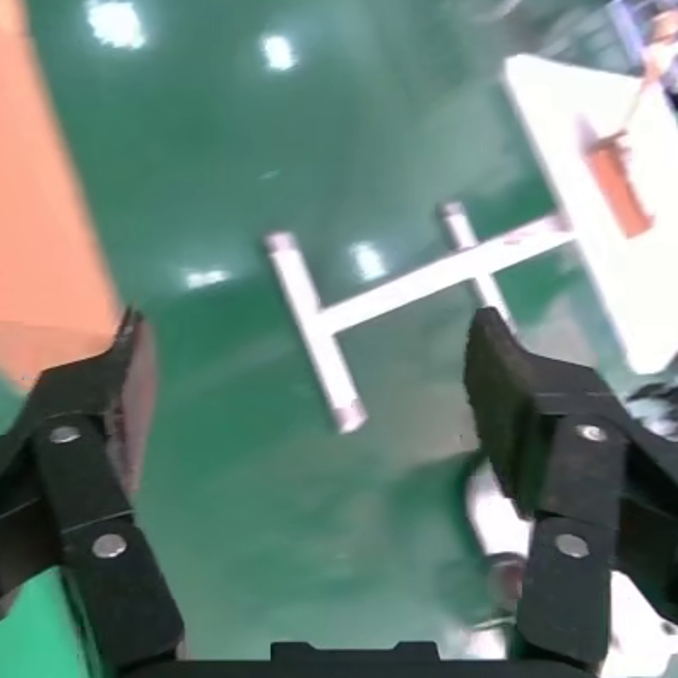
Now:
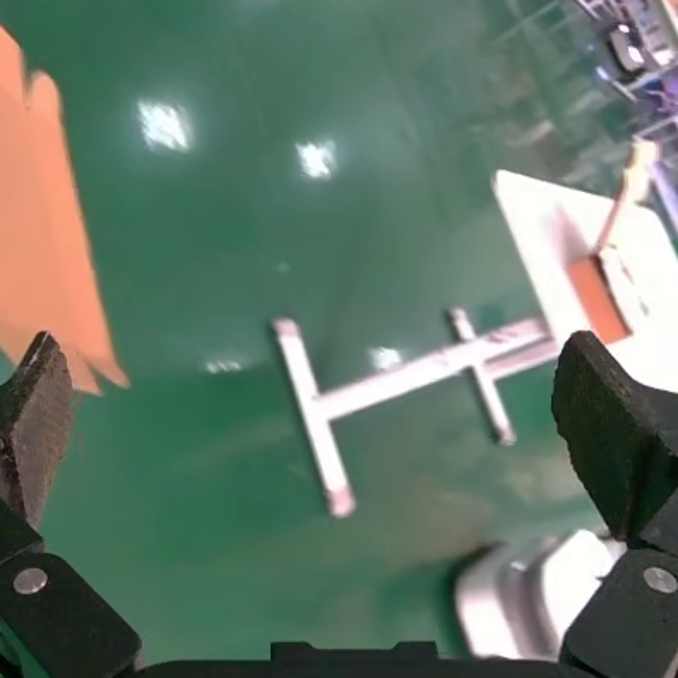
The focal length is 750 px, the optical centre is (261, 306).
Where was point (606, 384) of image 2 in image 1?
on the gripper
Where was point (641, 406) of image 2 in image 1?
on the gripper
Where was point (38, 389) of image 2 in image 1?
on the gripper
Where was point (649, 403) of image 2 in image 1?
on the gripper
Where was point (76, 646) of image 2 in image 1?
on the gripper
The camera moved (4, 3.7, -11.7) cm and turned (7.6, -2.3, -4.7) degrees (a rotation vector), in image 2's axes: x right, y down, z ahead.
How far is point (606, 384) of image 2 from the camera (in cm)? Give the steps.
Same point in image 1: it moves with the camera, so can't triangulate
Estimated depth ≈ 12.5 cm
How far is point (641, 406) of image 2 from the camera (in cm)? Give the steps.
Same point in image 1: it moves with the camera, so can't triangulate
Estimated depth ≈ 11.8 cm
